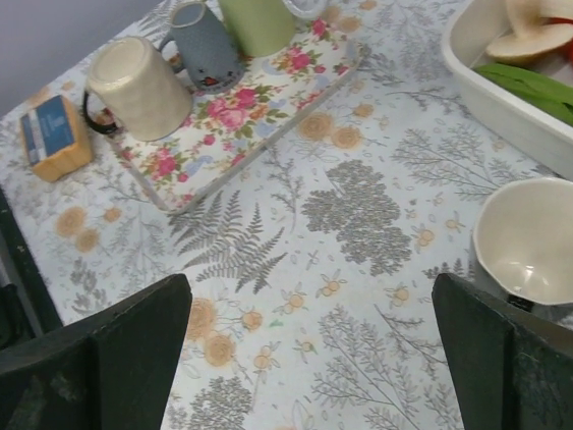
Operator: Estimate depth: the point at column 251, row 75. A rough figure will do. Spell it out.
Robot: five hundred fifty-one millimetres
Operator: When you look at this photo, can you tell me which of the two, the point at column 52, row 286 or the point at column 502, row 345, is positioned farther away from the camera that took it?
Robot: the point at column 52, row 286
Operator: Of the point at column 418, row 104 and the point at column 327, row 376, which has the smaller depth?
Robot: the point at column 327, row 376
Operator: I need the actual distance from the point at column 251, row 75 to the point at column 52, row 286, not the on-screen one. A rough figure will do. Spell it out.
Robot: three hundred thirty-two millimetres
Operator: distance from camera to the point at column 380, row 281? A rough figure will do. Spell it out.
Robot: three hundred eighty-five millimetres
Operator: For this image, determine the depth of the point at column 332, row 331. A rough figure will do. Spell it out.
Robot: three hundred seventy-six millimetres
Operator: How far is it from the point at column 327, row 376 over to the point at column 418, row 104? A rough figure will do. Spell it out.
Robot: two hundred ninety-three millimetres
